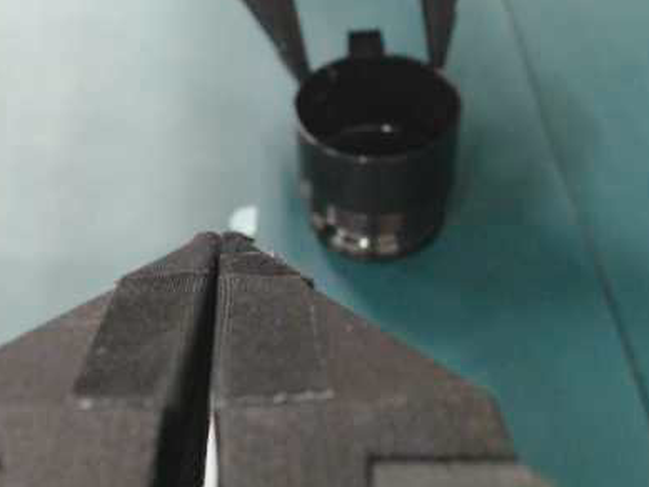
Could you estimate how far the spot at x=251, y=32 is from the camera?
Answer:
23.8 in.
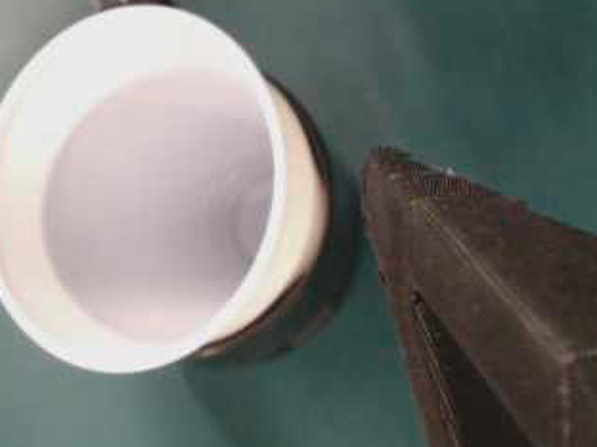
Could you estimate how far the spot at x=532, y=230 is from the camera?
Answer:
4.6 in.
